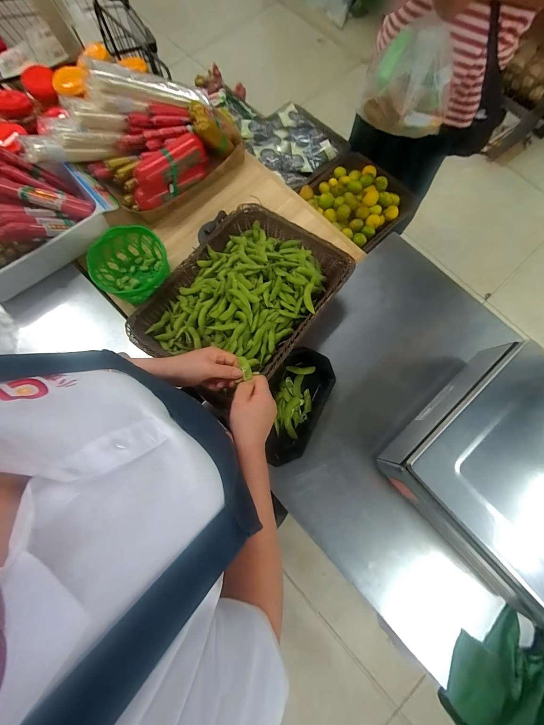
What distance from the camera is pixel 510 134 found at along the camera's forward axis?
1.58 m

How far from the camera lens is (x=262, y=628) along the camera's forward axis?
288 millimetres

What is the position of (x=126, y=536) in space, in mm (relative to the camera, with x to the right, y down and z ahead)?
(-95, 113, 192)

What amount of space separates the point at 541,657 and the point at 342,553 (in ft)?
1.10

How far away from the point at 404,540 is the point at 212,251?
666mm

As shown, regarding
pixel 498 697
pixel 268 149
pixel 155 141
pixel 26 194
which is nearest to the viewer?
pixel 498 697

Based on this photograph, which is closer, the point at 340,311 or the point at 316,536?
the point at 316,536

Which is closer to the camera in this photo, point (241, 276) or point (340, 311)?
point (241, 276)

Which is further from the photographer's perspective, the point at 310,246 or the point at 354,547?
the point at 310,246

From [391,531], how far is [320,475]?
155 millimetres

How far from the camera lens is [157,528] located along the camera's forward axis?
20.8 centimetres

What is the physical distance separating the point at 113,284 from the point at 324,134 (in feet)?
2.89

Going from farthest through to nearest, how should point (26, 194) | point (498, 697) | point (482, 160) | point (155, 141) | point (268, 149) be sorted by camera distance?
point (482, 160), point (268, 149), point (155, 141), point (26, 194), point (498, 697)

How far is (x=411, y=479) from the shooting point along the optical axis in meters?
0.45

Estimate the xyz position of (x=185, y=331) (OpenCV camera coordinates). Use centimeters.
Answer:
(-15.9, -5.7, 54.8)

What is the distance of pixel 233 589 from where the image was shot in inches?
12.99

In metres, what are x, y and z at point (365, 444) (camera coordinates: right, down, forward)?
(0.182, 0.160, 0.580)

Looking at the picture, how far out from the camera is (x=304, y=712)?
1.20 metres

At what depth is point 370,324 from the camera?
2.104 feet

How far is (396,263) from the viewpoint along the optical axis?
25.95 inches

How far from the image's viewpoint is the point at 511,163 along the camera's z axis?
5.315 feet

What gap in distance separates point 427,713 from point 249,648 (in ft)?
4.47

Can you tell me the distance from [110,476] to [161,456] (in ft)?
0.15
